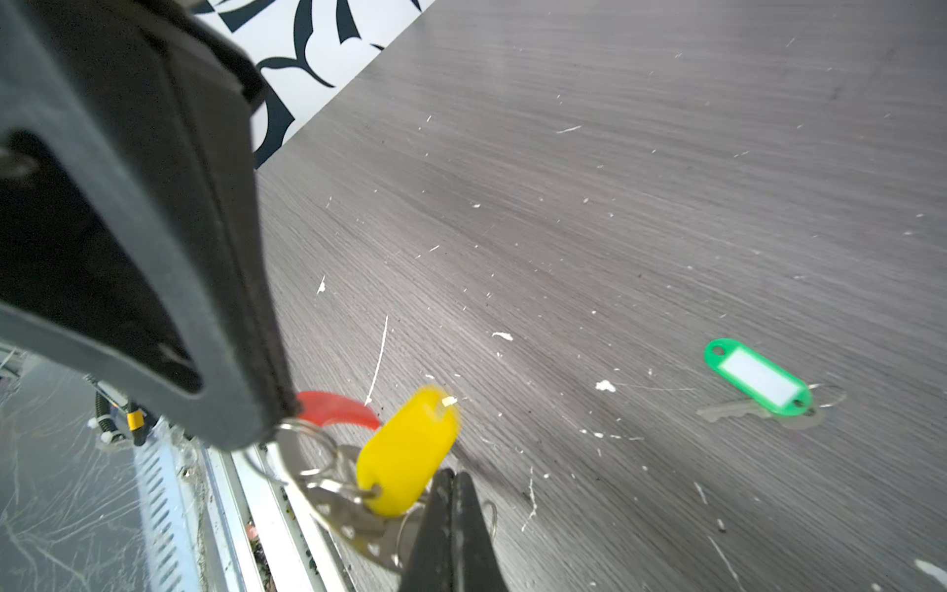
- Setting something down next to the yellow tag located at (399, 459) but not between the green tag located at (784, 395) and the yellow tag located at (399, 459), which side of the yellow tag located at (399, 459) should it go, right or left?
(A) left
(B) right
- (A) left
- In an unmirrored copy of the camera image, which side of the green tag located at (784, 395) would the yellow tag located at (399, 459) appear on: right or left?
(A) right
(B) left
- (B) left
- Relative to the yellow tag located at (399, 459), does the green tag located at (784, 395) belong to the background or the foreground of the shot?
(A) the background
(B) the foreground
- (A) the background
